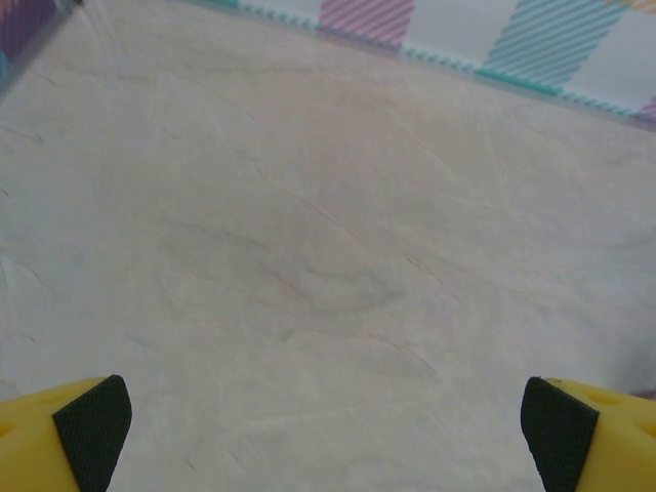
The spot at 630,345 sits 28.7cm from the camera.
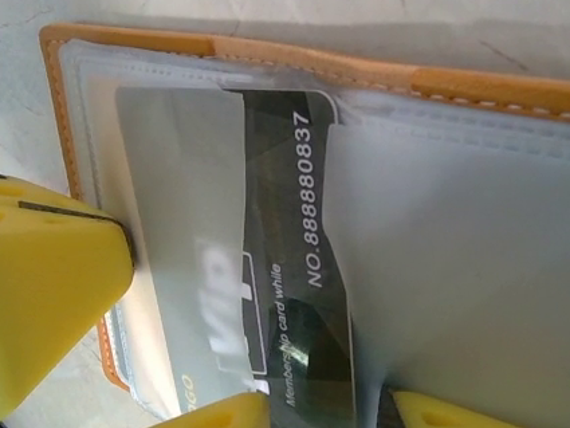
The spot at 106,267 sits 11.3cm from the camera.
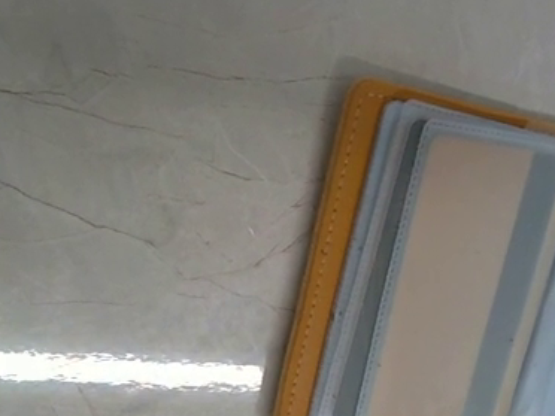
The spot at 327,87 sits 15.0cm from the camera.
